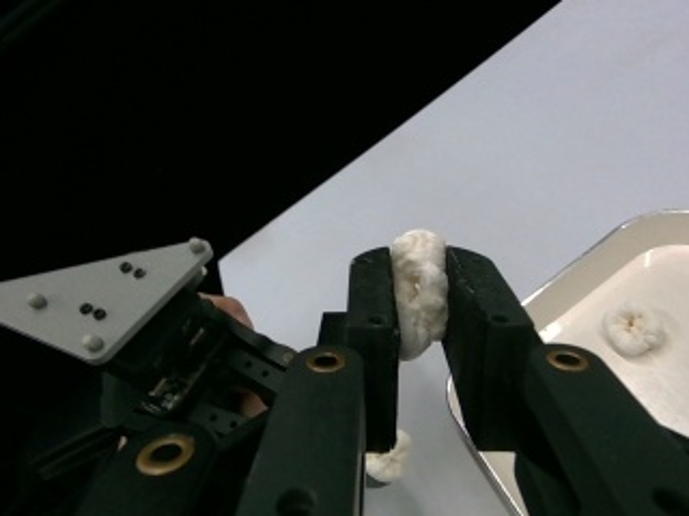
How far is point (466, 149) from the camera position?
0.400 meters

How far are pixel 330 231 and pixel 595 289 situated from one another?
255mm

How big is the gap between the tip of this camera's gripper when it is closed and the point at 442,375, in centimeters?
15.2

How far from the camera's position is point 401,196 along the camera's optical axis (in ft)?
1.333

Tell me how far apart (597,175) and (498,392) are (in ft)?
0.853

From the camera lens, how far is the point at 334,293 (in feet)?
1.184

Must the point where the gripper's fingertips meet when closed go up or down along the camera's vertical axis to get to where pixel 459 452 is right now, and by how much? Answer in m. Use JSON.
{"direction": "down", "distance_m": 0.082}

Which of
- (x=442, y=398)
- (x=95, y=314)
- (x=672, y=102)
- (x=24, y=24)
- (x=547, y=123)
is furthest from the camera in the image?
(x=24, y=24)

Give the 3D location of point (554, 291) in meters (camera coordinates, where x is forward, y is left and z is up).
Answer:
(0.225, -0.104, -0.017)

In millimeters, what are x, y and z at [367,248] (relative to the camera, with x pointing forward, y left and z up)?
(378, -19, 8)

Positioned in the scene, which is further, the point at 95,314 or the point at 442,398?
the point at 442,398

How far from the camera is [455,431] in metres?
0.221

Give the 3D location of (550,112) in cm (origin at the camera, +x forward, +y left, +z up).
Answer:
(36.3, -16.4, 11.6)

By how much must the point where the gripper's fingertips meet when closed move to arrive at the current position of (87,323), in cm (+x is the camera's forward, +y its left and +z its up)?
(6.3, 10.9, -1.5)

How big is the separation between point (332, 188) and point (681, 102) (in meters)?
0.315

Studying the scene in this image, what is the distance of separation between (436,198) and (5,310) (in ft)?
0.933

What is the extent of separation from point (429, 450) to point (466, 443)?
19mm

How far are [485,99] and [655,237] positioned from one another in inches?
10.47

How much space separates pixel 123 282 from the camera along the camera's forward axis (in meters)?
0.184

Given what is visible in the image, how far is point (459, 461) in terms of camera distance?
209mm

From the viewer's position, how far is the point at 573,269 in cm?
22.3

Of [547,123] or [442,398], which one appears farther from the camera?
[547,123]

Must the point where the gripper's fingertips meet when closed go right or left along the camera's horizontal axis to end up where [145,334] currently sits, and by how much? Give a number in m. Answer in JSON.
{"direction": "left", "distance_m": 0.093}

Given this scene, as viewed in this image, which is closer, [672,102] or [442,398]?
[442,398]

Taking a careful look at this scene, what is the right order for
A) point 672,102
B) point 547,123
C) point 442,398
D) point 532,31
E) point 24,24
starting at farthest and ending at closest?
point 24,24 → point 532,31 → point 547,123 → point 672,102 → point 442,398

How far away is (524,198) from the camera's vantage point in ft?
1.014

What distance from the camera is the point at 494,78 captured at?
1.523 feet
